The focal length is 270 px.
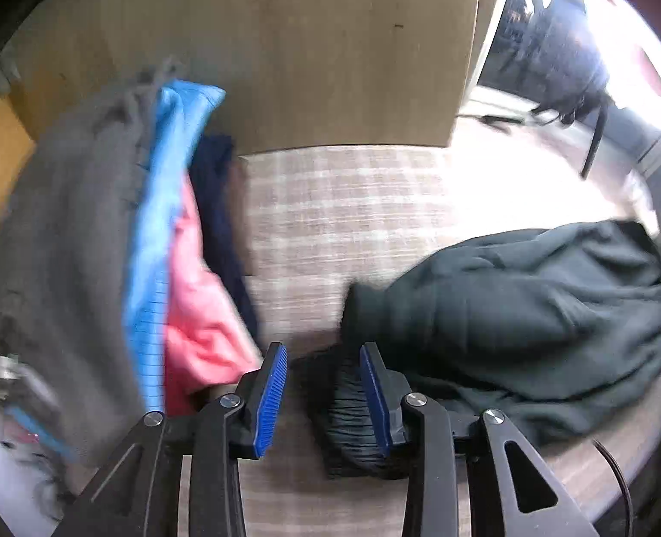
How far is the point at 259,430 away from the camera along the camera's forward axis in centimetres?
6.5

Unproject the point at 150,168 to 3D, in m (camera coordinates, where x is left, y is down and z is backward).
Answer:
(0.091, -0.052, -0.105)

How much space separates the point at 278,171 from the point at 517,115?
46.0 centimetres

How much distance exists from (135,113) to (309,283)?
19.5 cm

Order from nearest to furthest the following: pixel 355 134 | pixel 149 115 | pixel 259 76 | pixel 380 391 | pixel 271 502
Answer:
pixel 380 391 < pixel 149 115 < pixel 271 502 < pixel 259 76 < pixel 355 134

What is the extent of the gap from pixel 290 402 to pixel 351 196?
209mm

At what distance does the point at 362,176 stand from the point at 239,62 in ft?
0.640

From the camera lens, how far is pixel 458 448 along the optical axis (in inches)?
2.34

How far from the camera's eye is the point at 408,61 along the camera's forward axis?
21.7 cm

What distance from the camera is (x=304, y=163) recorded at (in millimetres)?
289

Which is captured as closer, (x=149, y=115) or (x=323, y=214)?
(x=149, y=115)

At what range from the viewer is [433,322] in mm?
172

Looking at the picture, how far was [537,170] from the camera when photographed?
297mm

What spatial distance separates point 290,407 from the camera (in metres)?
0.198

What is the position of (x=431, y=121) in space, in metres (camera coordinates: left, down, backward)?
(-0.130, -0.188, -0.282)

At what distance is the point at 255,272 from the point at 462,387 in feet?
0.677

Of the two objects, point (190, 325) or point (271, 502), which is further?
point (271, 502)

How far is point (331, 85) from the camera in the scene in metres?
0.247

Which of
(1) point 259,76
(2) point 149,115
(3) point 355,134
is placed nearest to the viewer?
(2) point 149,115

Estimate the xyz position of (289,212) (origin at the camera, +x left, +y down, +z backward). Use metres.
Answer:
(0.042, -0.058, -0.265)

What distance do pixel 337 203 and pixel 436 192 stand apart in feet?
0.373

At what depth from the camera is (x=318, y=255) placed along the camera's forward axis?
0.248 m

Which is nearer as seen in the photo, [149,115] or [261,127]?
[149,115]
